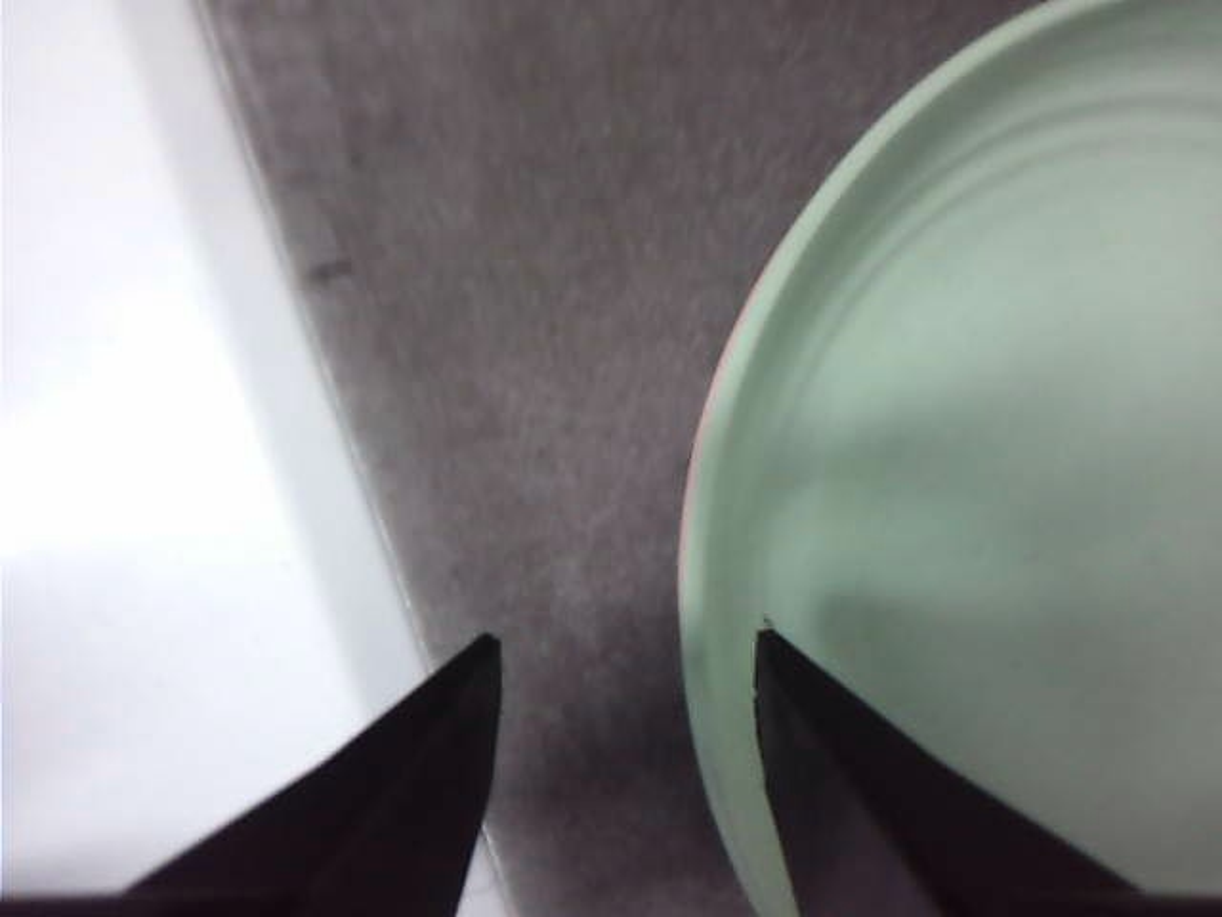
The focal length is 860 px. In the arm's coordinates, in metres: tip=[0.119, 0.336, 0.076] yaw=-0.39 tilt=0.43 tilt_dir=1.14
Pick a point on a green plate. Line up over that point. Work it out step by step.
Green plate: at (957, 476)
Spot straight below the gripper: (623, 614)
Gap right in the picture ≈ 0.068 m
Gap up in the picture ≈ 0.030 m
Picture right, in the arm's axes = (cos(yaw), sin(yaw)) = (cos(-0.39), sin(-0.39)) = (0.925, -0.380)
Picture up, in the arm's axes = (-sin(yaw), cos(yaw)) = (0.380, 0.925)
Move = gap right × picture right + gap up × picture up = 0.068 × (0.925, -0.380) + 0.030 × (0.380, 0.925) = (0.074, 0.002) m
Goal = tip + move = (0.119, 0.336) + (0.074, 0.002) = (0.193, 0.338) m
Length of the move = √(0.074² + 0.002²) = 0.074 m
Lined up to begin with (within 0.02 m)? 0.074 ≥ 0.02, so no
